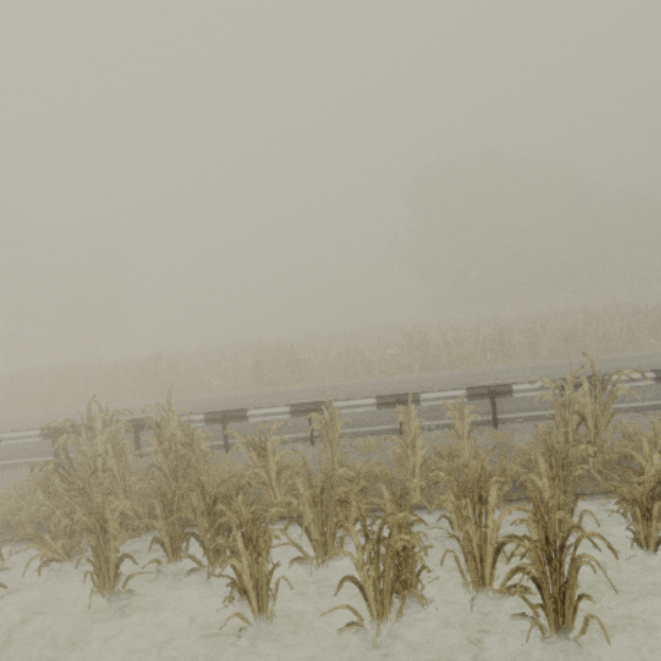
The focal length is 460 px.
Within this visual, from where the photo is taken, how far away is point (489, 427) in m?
10.3

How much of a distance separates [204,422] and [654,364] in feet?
44.0

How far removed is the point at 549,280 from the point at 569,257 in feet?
23.6

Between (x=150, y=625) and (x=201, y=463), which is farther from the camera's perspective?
(x=201, y=463)

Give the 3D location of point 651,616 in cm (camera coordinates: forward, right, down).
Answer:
(519, 357, 320)

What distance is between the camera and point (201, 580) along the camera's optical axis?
6639 mm

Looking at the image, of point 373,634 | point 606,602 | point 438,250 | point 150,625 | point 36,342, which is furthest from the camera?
point 438,250

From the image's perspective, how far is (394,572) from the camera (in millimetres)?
5062

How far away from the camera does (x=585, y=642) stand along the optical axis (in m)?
4.90

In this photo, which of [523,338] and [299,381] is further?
[523,338]

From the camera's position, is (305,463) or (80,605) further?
(80,605)

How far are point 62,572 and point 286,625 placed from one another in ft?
11.5

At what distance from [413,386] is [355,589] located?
9.27 m

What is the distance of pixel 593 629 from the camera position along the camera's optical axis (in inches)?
200

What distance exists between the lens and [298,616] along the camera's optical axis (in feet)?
18.9

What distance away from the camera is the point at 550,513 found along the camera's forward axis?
18.5ft

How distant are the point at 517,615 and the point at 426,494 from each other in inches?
111

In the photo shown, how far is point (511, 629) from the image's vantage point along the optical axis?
17.0 ft

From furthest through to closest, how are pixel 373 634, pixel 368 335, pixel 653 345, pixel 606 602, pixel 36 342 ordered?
pixel 36 342 > pixel 368 335 > pixel 653 345 > pixel 606 602 > pixel 373 634

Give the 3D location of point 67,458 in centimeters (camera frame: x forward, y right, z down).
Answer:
(689, -400, 195)
